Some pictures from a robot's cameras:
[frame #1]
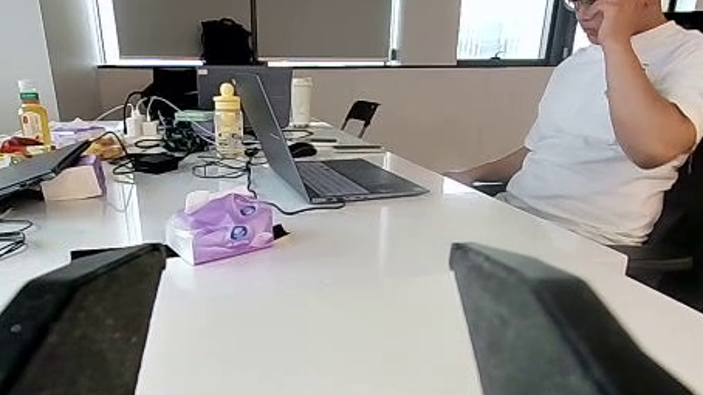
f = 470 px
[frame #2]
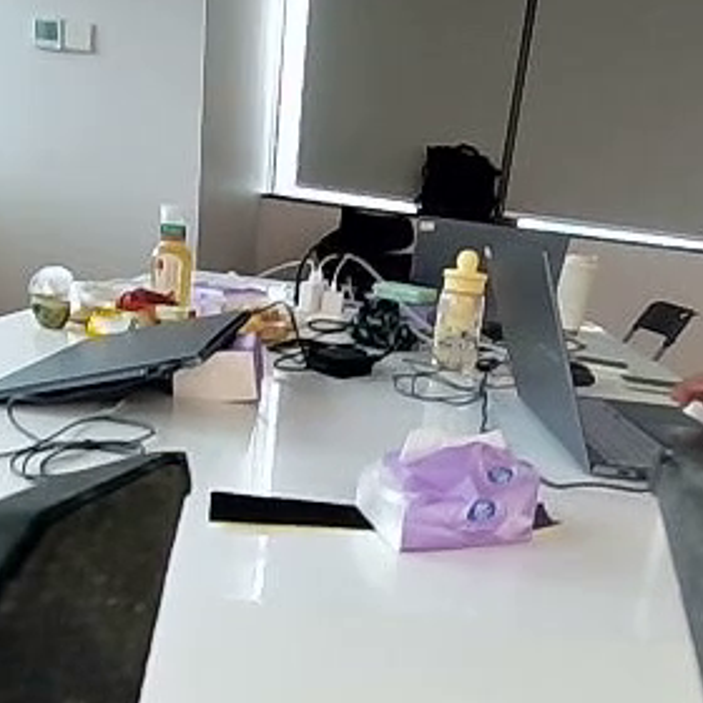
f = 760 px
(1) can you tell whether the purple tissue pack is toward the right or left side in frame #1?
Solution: left
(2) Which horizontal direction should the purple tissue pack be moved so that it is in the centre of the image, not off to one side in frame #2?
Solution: left
